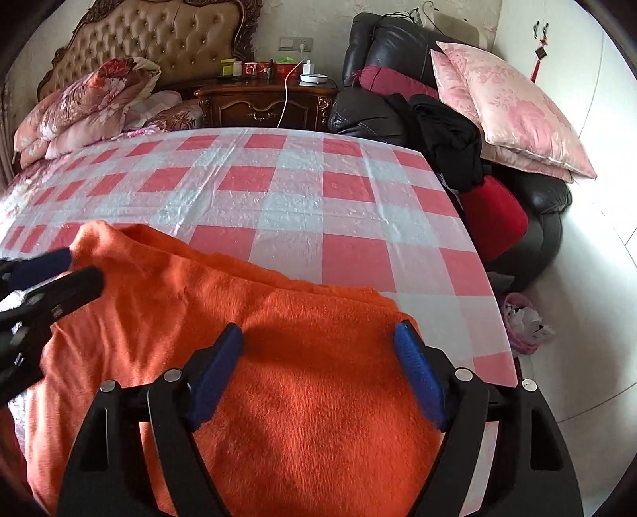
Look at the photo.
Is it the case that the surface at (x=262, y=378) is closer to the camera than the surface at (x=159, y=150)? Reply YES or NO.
YES
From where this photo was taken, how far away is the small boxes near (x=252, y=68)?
89 centimeters
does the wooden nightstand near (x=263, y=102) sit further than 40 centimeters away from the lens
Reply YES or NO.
YES
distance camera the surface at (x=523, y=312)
62 centimeters
